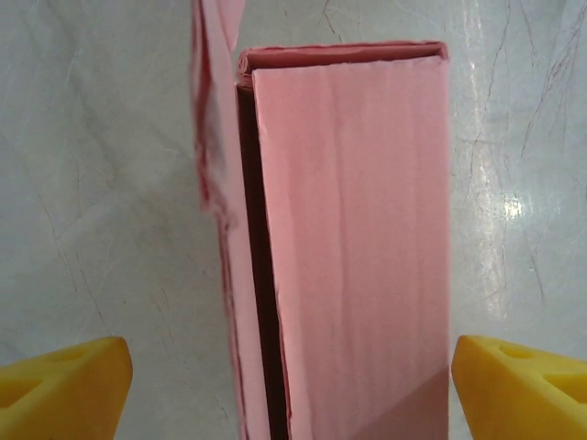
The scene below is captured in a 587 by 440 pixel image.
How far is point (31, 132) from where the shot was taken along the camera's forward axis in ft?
0.56

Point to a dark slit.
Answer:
(257,275)

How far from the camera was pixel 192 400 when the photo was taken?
195 millimetres

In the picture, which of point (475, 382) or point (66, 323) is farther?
point (66, 323)

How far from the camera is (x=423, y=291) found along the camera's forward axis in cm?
7.7

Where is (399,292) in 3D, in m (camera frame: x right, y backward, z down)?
(0.024, -0.077, 0.015)

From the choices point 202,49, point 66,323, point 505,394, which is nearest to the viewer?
point 505,394

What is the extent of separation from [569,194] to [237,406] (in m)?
0.20

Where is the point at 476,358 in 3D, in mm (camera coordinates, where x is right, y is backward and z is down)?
(44, -83, 32)

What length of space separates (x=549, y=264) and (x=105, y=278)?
0.748 ft

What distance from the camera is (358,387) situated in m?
0.08

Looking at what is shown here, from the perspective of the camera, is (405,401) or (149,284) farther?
(149,284)

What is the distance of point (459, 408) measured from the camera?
19.5 centimetres

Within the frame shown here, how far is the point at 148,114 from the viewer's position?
0.17 m

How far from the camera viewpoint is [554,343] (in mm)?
189

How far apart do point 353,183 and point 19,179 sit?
179 millimetres

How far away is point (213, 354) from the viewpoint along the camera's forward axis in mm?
191

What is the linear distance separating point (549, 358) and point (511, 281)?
0.12 metres
